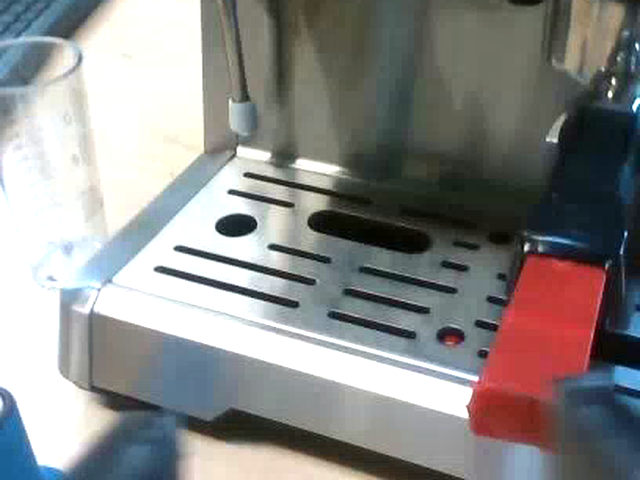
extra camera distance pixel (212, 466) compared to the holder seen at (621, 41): 9.4 cm
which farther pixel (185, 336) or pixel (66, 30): pixel (66, 30)
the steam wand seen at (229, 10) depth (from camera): 41.8 cm
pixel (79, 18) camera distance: 75.2 cm
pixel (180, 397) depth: 38.5 cm
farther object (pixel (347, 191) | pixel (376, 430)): pixel (347, 191)
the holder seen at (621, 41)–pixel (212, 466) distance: 22.5 cm
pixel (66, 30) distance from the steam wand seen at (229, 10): 35.5 cm
